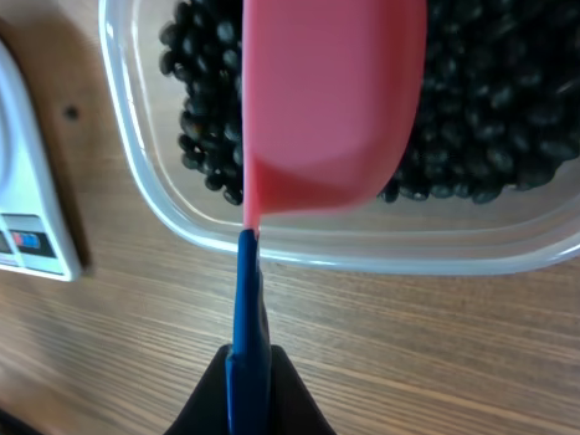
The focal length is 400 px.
i need the depth for the spot at pixel (91, 347)
Measure in millimeters. Format: JSON Answer: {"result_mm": 364}
How much distance separates the camera from the spot at pixel (355, 364) in millimeters? Format: JSON Answer: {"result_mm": 228}
Need depth of the spot at pixel (62, 185) from the camera. Measure in millimeters. Format: JSON Answer: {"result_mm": 306}
Estimate, in the real 3D scene, the distance from the spot at pixel (214, 369) to the spot at pixel (150, 184). Measure in millimeters. Format: JSON Answer: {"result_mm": 97}
Check if the spot at pixel (150, 184) is closer to camera than the spot at pixel (214, 369). Format: JSON Answer: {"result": false}
